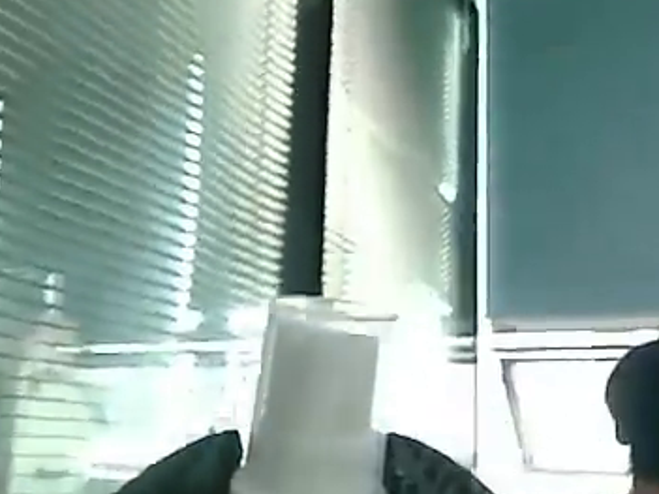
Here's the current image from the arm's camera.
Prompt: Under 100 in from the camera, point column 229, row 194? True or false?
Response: true

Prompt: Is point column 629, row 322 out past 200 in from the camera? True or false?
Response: false

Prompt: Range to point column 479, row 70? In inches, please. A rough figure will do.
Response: 87

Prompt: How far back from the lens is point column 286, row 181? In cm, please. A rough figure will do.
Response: 139

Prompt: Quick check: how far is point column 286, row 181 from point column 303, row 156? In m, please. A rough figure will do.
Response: 0.07

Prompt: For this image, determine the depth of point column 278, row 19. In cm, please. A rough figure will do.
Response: 142

